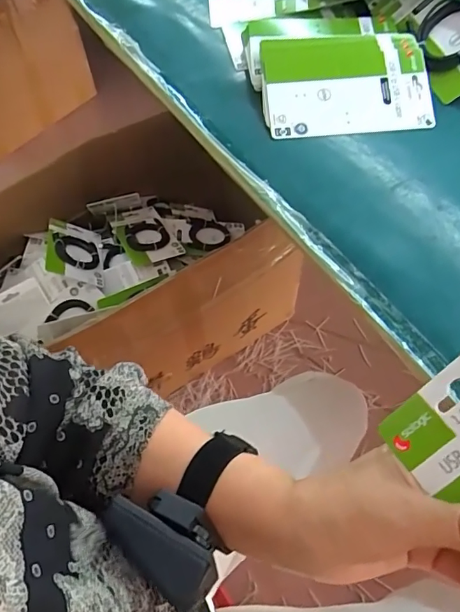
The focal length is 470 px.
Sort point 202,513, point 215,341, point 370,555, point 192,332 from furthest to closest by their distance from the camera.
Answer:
point 215,341 > point 192,332 > point 202,513 > point 370,555

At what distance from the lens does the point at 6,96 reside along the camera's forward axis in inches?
56.04

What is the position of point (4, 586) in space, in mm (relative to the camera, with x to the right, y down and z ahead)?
(-88, 109, 183)

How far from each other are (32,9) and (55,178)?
0.771 metres

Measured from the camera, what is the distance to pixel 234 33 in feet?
2.144

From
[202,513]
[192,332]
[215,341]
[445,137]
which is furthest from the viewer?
[215,341]

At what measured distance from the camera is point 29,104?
1.493m

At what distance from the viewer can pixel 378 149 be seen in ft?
1.686

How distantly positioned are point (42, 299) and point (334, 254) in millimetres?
572

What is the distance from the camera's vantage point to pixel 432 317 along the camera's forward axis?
15.93 inches

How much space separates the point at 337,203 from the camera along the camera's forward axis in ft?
1.551

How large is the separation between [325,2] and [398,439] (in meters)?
0.630

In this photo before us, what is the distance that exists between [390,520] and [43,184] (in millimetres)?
883

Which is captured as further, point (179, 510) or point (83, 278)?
point (83, 278)

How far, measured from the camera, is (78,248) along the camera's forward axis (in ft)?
2.834

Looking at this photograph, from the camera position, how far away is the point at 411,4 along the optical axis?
1.954 ft

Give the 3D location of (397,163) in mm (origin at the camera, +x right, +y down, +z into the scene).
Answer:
(178, -151, 501)

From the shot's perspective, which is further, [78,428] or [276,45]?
[276,45]

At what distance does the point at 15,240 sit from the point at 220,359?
52.6 cm

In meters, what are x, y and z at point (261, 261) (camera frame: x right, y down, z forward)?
(0.059, -0.084, 0.881)

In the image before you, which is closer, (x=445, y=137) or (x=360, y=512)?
(x=360, y=512)

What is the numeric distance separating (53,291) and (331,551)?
693 mm

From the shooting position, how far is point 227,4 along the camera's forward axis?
0.677 meters
